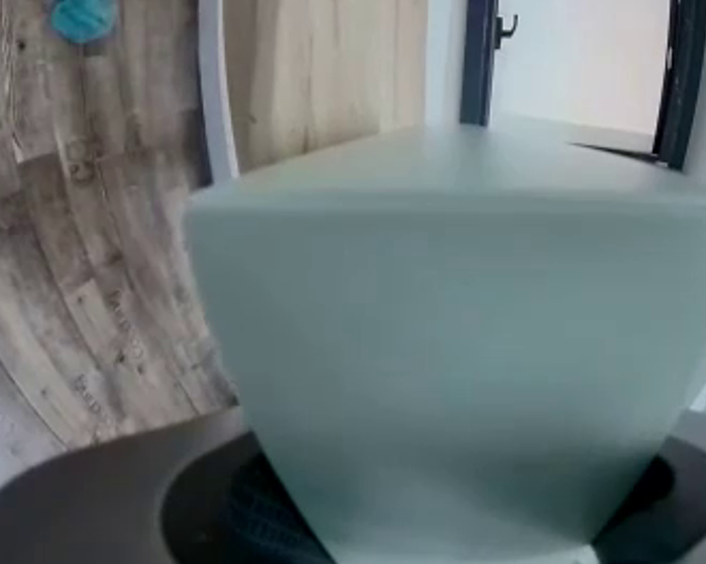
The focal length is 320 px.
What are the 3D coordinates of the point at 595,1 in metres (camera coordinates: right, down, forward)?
(0.757, -0.948, 0.625)

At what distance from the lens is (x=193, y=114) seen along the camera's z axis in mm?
955

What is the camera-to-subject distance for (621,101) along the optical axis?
2.519 ft

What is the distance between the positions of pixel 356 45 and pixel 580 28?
3.560 ft

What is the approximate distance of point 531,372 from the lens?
5.7 cm

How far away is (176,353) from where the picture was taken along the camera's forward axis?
105.5cm

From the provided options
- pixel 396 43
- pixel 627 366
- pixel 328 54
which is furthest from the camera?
pixel 396 43

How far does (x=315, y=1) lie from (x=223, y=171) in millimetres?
1046

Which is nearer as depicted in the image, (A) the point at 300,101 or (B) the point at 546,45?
(A) the point at 300,101

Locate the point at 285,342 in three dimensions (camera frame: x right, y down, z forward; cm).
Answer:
(-1.4, 1.3, 7.0)

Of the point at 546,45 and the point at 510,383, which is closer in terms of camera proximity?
the point at 510,383

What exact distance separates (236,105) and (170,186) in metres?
0.934

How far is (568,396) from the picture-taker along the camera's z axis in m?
0.057

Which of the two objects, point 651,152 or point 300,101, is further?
point 651,152

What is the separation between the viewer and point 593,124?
0.852 m

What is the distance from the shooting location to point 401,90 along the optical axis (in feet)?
1.404

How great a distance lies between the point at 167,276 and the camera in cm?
99.3

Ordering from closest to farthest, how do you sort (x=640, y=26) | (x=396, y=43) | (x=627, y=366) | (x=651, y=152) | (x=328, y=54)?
(x=627, y=366) < (x=328, y=54) < (x=396, y=43) < (x=640, y=26) < (x=651, y=152)

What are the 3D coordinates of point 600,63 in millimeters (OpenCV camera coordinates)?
(813, -756, 732)

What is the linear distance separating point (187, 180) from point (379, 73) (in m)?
0.892

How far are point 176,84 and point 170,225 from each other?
0.419m

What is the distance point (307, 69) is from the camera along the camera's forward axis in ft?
0.567

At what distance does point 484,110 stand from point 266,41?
1036 millimetres
